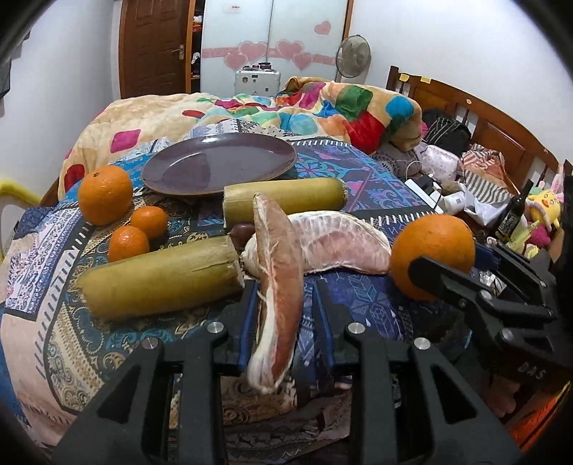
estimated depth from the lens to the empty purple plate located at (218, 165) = 26.2 cm
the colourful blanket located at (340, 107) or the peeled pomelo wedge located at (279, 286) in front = the peeled pomelo wedge
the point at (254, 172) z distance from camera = 24.5 cm
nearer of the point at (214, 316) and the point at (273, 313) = the point at (273, 313)
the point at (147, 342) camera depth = 6.0 cm
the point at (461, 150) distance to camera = 79.0 cm
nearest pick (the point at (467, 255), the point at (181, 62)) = the point at (467, 255)
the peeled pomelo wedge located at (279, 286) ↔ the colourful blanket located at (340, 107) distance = 81.6 cm
